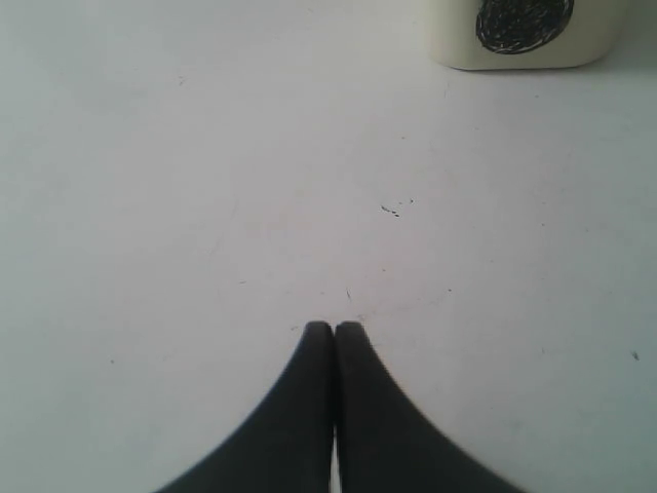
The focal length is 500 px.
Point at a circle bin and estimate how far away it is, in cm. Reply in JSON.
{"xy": [524, 31], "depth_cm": 38.3}
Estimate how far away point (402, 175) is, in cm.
34.7
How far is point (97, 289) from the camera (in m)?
0.300
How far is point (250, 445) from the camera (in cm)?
6.9
